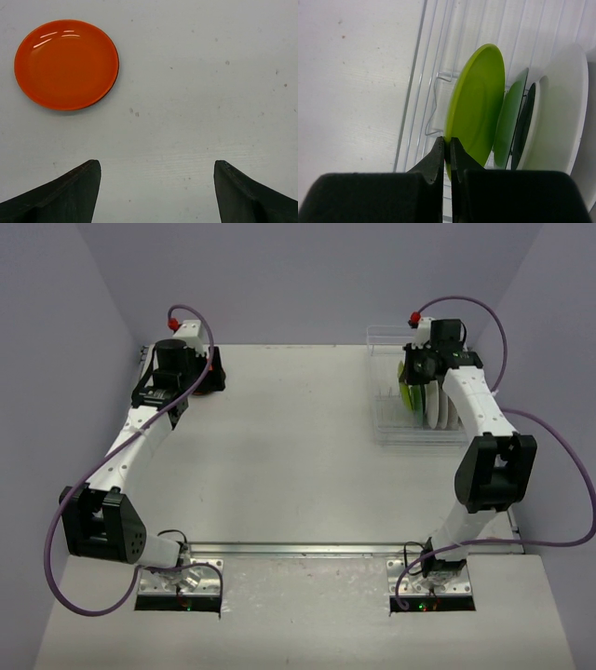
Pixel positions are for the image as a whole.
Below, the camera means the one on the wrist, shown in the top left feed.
The scene depth at the orange plate at x=66, y=64 is 396 millimeters.
The orange plate at x=66, y=64 is roughly 151 millimeters across.
